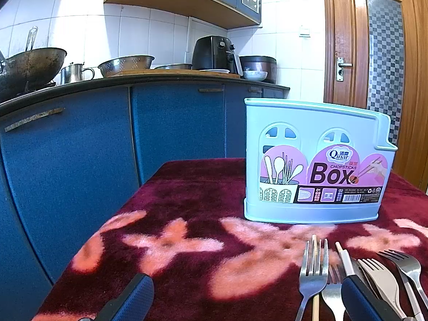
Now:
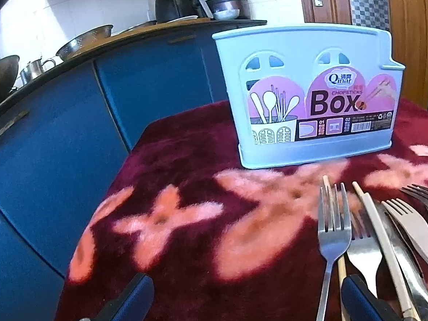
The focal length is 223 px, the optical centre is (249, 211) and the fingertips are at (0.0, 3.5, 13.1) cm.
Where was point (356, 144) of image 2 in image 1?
[345, 213]
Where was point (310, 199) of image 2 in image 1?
[297, 251]
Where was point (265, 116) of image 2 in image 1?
[272, 177]
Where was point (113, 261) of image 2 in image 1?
[119, 265]
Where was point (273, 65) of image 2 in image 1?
[287, 136]
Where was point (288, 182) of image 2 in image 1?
[281, 235]
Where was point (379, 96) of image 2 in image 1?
[370, 173]
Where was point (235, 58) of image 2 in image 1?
[259, 124]
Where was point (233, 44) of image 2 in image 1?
[260, 112]
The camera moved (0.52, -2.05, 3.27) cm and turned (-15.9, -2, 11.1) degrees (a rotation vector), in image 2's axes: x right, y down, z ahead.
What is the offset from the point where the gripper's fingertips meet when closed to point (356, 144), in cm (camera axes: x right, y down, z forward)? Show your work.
Match in image 1: (345, 213)
Lens distortion: too large to triangulate
Depth by eye ≈ 21.9 cm
Right of the camera ≈ 11.8 cm
Down from the camera ≈ -7.5 cm
From the fingertips = (right, down, depth) - fingertips = (11.8, -7.5, 21.9) - (0.0, 3.5, 13.1) = (11.8, -11.0, 8.8) cm
Would the fingertips close on that exact spot? no
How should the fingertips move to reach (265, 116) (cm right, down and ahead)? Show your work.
Match in image 1: (272, 177)
Lens distortion: too large to triangulate
Depth by eye ≈ 19.0 cm
Right of the camera ≈ 1.4 cm
Down from the camera ≈ -8.7 cm
From the fingertips = (right, down, depth) - fingertips = (1.4, -8.7, 19.0) - (0.0, 3.5, 13.1) = (1.4, -12.2, 5.9) cm
Would the fingertips close on that exact spot? no
